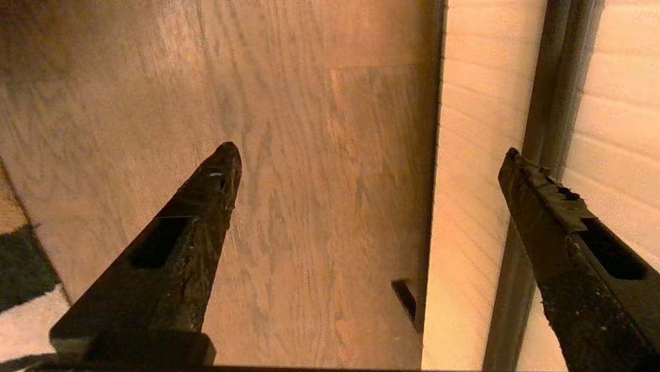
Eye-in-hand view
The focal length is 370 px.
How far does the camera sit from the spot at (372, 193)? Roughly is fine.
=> 53 centimeters
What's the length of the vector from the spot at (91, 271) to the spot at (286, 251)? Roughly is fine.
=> 25 centimeters
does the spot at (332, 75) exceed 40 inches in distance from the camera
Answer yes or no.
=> no
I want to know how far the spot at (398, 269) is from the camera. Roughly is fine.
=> 60 centimeters
